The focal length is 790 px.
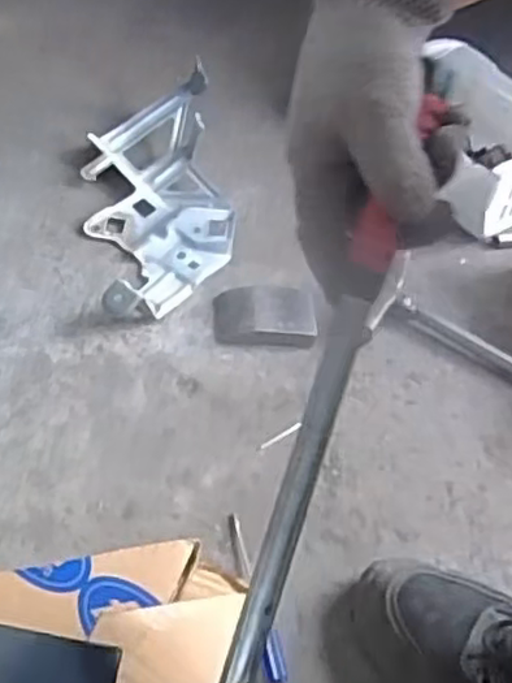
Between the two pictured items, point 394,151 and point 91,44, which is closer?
point 394,151

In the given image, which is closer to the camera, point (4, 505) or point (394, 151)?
point (394, 151)

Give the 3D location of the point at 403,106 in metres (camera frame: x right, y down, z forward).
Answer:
(0.069, -0.111, 0.368)

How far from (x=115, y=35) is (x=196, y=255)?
1.701ft

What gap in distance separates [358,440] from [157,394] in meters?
0.179

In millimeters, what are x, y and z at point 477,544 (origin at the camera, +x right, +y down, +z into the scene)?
(171, 153, 692)

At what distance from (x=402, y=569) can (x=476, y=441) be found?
0.176 meters

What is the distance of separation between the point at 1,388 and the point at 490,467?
0.426 m

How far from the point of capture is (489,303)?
84.3cm

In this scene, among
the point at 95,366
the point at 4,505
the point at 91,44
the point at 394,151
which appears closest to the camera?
the point at 394,151

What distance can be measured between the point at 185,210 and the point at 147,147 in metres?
0.128

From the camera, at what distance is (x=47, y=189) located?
84.8 cm

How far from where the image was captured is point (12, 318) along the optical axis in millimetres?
739

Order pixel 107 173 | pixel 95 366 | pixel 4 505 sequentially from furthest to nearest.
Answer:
1. pixel 107 173
2. pixel 95 366
3. pixel 4 505

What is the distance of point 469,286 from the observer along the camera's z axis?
2.795ft

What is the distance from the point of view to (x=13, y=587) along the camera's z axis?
0.527m

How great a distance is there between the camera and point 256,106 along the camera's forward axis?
3.318 ft

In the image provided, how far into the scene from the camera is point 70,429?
2.227 ft

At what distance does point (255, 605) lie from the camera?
0.413m

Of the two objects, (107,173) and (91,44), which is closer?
(107,173)

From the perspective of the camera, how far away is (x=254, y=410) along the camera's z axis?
727 millimetres

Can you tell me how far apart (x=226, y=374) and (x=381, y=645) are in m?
0.254

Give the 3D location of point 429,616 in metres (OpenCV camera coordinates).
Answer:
(0.113, 0.179, 0.595)
